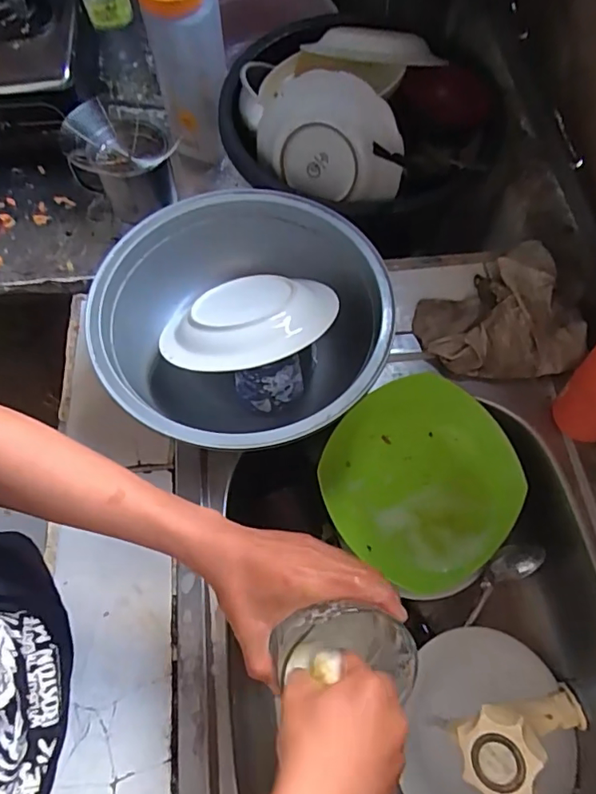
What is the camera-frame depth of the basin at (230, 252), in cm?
57.4
